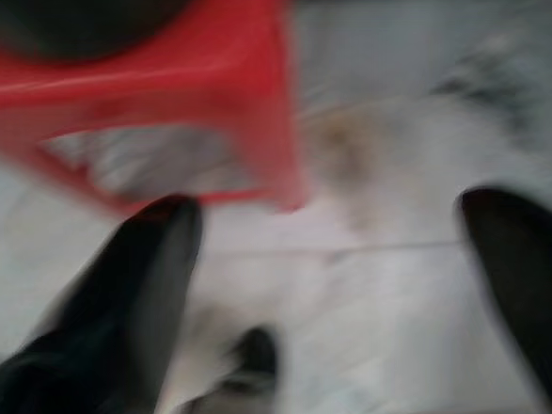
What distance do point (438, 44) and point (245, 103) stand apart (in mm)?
738

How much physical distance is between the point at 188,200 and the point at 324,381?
2.037ft

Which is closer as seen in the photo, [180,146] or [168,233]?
[168,233]

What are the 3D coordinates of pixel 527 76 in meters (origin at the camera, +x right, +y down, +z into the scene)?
(0.537, -0.279, 0.806)

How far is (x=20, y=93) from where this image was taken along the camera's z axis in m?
0.23

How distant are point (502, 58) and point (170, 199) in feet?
3.08

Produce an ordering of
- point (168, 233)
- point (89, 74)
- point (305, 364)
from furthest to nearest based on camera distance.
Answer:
point (305, 364)
point (89, 74)
point (168, 233)

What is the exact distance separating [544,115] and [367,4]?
1.459 ft

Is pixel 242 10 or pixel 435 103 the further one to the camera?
pixel 435 103

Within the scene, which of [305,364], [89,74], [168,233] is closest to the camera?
[168,233]

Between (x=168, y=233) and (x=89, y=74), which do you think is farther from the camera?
(x=89, y=74)

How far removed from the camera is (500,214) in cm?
8.3

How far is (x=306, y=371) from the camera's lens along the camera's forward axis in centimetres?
63.6

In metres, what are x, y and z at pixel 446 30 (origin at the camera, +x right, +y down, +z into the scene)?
(0.371, -0.385, 0.818)

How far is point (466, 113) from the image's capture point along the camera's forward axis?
79.9 cm

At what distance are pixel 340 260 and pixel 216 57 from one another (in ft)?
1.61

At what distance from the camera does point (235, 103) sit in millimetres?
244

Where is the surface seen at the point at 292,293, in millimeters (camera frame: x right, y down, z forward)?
(29, 146, 655)

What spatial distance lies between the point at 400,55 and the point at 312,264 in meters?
0.50

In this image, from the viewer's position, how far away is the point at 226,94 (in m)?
0.24

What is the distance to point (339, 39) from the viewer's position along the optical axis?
0.82m

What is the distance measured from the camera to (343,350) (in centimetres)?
63.9

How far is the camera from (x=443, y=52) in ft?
2.67
